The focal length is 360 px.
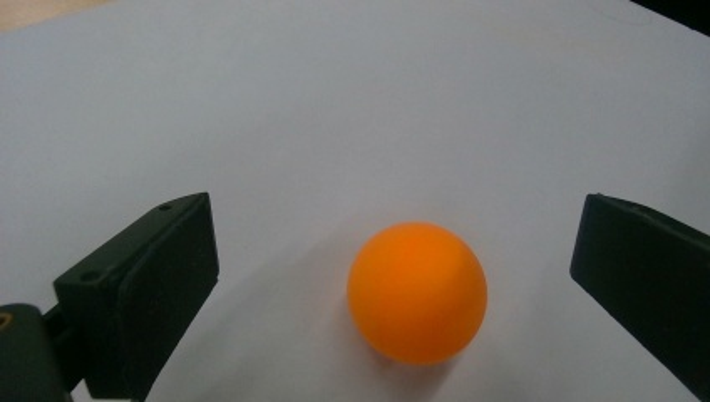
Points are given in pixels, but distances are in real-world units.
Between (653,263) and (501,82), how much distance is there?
0.158m

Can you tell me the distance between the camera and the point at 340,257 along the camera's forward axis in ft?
0.435

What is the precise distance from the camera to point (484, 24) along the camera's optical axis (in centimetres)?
24.0

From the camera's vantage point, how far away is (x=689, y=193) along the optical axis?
0.590 ft

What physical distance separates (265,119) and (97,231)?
79mm

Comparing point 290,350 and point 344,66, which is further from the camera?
point 344,66

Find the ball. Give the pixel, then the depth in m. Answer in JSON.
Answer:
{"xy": [416, 292], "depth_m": 0.094}

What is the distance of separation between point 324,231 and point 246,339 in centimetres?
4.5

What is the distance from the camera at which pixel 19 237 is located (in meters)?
0.120

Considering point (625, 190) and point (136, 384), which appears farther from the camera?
point (625, 190)

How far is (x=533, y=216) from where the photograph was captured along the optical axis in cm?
15.7

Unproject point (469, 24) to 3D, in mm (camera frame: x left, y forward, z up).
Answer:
(-75, 238, 116)

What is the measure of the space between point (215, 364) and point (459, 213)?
0.105 meters

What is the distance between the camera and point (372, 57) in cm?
20.2

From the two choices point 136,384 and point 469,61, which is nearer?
point 136,384

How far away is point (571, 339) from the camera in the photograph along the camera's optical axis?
12.8 cm

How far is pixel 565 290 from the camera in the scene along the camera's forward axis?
0.139 meters

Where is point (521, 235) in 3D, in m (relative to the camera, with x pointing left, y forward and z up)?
(-0.069, 0.151, -0.014)
